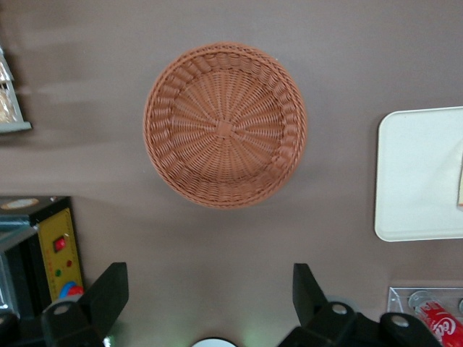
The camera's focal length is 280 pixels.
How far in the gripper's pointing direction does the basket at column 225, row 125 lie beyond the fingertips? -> about 396 mm
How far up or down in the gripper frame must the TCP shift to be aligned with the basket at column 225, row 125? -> up 88 mm
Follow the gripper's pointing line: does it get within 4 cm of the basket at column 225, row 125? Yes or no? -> no
